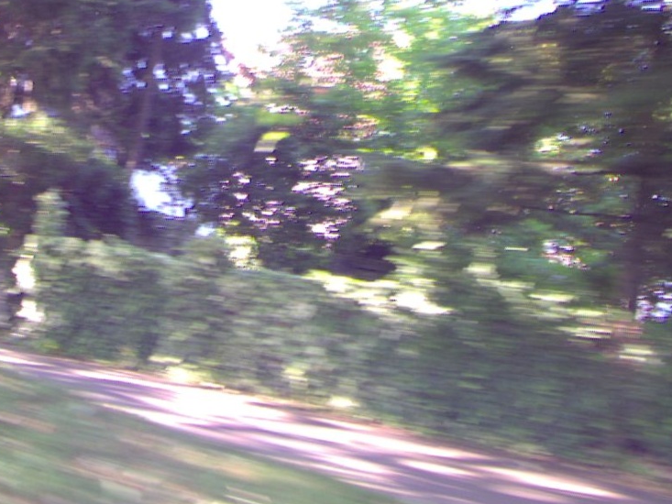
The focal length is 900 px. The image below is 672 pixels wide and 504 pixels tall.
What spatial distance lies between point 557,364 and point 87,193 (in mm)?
7725

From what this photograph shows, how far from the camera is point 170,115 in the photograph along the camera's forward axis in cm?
2206

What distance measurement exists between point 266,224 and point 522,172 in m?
10.00

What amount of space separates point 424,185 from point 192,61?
10856 millimetres

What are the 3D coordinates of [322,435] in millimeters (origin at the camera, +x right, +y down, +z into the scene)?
(-169, 1877, 9689)

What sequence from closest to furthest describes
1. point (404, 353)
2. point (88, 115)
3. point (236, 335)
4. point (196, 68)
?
point (404, 353) < point (236, 335) < point (88, 115) < point (196, 68)

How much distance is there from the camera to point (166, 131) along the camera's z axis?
20385 millimetres

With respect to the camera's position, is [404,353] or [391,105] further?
[391,105]

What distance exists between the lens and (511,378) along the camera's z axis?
34.3 feet

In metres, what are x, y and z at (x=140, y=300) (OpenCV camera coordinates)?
(-2.70, 0.64, 12.18)

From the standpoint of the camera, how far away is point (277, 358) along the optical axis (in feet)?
37.9

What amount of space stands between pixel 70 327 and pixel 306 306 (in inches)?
141

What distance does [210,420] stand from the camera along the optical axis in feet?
30.8

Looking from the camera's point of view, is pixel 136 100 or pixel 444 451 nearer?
pixel 444 451

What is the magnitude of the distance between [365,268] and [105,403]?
11.8m

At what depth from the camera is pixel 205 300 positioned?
11911 mm

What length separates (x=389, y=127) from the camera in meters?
23.1

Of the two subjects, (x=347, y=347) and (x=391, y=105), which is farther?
(x=391, y=105)

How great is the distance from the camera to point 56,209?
1305 centimetres

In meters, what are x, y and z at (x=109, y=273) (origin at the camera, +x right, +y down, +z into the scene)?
(-3.14, 0.29, 12.23)

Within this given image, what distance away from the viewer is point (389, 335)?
435 inches

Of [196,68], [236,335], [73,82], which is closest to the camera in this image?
[236,335]

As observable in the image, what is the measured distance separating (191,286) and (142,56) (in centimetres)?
1104
